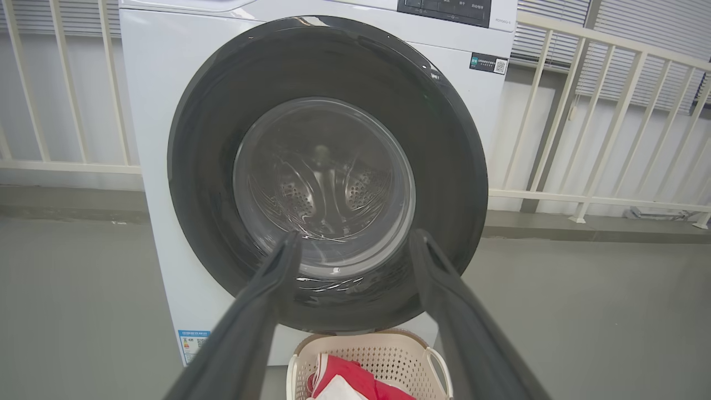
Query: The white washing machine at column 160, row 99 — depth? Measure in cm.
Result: 41 cm from the camera.
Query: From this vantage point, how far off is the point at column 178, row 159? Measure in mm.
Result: It's 411 mm away.
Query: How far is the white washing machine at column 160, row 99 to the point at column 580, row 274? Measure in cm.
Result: They're about 168 cm apart.
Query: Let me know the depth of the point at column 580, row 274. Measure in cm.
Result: Roughly 127 cm.
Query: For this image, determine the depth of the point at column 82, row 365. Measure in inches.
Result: It's about 24 in away.
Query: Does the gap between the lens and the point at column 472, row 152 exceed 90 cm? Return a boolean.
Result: False
